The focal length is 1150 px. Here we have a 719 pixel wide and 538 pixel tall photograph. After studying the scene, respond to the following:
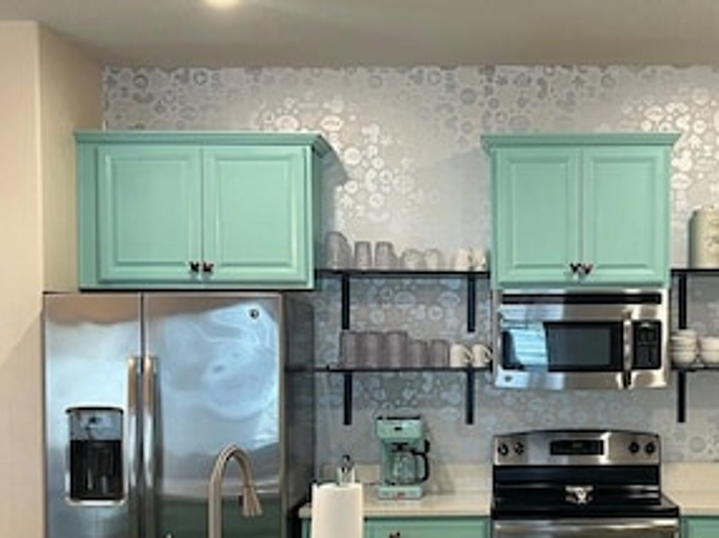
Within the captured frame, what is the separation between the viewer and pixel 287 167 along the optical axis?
4.61 meters

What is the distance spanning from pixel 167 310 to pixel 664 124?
218 centimetres

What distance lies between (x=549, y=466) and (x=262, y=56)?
204 cm

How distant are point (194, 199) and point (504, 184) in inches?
47.4

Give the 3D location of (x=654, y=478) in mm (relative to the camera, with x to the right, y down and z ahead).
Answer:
(1228, 870, 4640)

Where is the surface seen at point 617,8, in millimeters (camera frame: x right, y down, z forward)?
(897, -898, 4041)

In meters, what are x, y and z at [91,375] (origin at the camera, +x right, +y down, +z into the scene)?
(-0.96, 0.40, 4.32)

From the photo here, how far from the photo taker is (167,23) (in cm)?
443

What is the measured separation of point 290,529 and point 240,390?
0.56 meters

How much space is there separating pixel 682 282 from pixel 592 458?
2.74 feet

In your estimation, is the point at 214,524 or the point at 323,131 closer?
the point at 214,524

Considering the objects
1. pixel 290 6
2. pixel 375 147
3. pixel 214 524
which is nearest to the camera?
pixel 214 524

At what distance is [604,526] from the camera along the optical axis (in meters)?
4.16

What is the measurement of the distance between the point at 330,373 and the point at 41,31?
1693 mm

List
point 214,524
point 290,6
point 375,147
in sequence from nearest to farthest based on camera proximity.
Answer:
point 214,524 < point 290,6 < point 375,147

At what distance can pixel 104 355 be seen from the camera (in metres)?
4.31

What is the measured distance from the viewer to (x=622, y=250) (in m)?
4.46

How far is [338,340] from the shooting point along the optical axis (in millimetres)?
4924

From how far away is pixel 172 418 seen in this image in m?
4.24

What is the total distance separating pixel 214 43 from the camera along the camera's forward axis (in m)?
4.68

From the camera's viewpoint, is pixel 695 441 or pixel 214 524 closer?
pixel 214 524

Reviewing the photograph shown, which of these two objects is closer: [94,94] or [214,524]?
[214,524]

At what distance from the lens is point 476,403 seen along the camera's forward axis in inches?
191
